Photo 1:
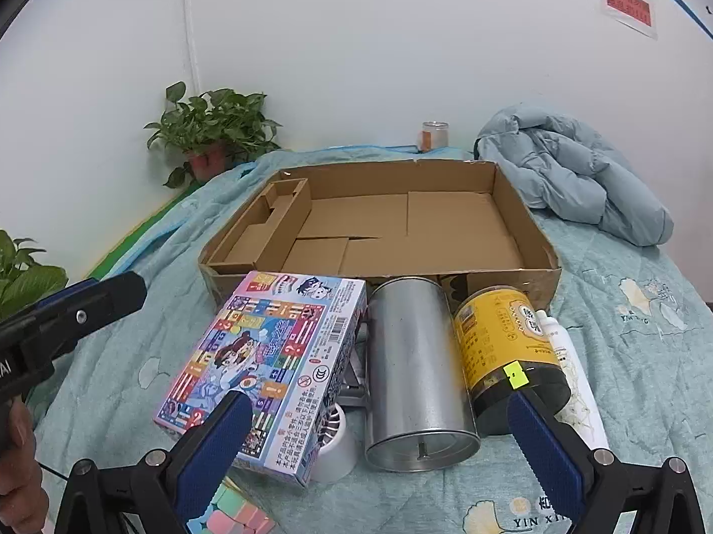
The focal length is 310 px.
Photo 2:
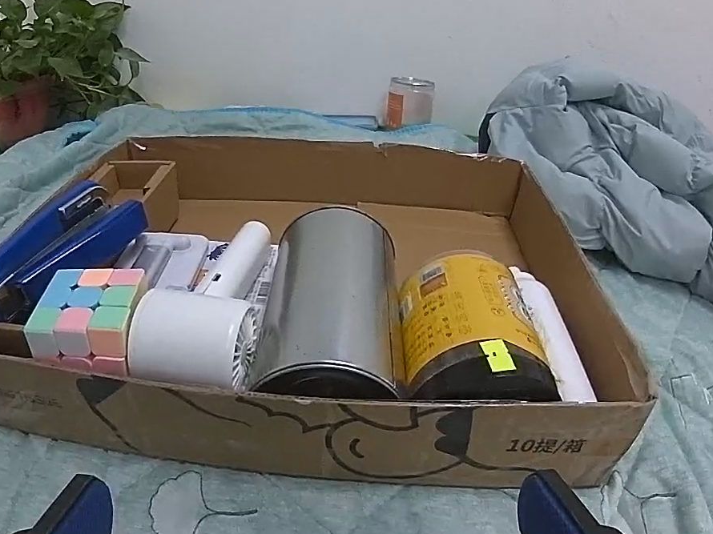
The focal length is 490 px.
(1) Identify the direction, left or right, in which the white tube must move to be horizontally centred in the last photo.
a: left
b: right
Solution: b
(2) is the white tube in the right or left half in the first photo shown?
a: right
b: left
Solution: a
